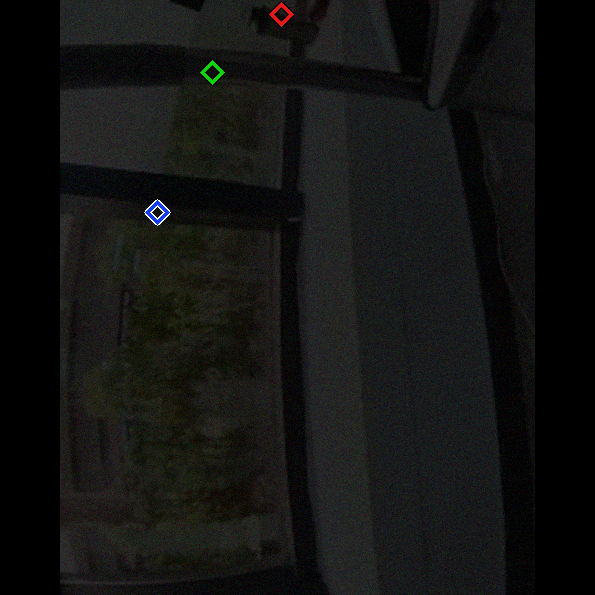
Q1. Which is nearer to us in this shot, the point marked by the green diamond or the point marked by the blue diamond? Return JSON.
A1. {"answer": "point marked by the green diamond"}

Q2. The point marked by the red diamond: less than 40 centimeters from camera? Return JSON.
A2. {"answer": false}

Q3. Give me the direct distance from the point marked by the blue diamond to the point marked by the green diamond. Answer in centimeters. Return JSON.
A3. {"answer_cm": 67.3}

